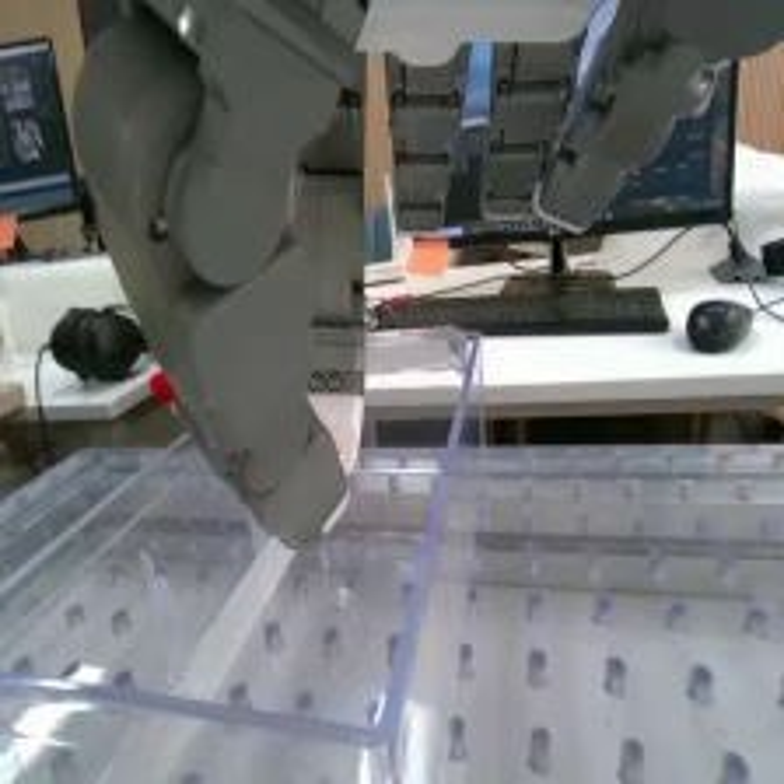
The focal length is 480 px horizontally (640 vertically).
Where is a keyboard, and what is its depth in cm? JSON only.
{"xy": [603, 313], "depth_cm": 68.8}
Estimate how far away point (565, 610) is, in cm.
17.9
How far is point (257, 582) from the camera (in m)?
0.21
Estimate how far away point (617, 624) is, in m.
0.17
